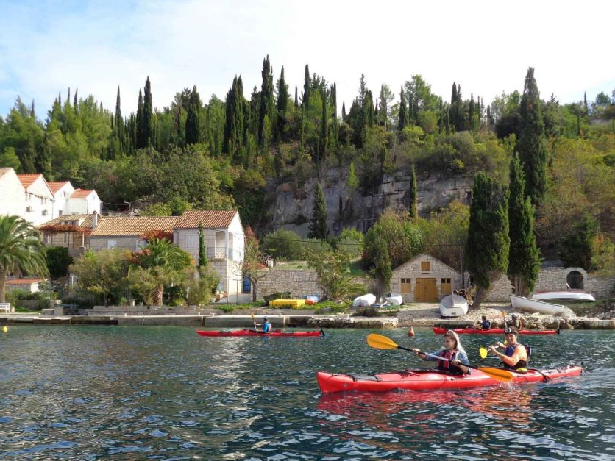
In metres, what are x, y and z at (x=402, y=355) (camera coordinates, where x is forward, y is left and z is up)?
(25.73, -4.33, -5.68)

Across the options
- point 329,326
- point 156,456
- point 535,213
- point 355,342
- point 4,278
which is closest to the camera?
point 156,456

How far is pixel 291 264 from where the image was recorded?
201ft

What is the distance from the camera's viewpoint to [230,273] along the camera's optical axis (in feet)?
190

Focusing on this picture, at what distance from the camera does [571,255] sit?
54832 mm

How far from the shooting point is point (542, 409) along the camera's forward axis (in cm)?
1536

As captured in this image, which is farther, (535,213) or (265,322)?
(535,213)

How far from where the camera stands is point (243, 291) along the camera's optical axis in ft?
200

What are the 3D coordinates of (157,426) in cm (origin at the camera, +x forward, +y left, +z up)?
(1320, 351, -459)

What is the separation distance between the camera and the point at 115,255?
4941 cm

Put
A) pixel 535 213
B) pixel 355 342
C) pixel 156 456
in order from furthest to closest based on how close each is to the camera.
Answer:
pixel 535 213 → pixel 355 342 → pixel 156 456

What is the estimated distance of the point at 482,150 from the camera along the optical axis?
78525 millimetres

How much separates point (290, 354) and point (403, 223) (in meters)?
40.2

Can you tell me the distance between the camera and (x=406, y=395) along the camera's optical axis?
16.9 m

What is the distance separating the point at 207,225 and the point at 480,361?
127 feet

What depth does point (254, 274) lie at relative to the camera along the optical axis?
54074 millimetres

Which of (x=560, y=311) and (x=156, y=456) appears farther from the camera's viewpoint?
(x=560, y=311)

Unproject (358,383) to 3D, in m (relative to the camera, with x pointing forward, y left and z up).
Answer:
(16.86, -1.52, -4.56)

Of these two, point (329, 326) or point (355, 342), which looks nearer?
point (355, 342)

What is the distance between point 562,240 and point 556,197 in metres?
8.53

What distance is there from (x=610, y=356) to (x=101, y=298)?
134 feet

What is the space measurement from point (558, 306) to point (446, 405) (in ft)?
107

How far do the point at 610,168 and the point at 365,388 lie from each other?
59.5 meters
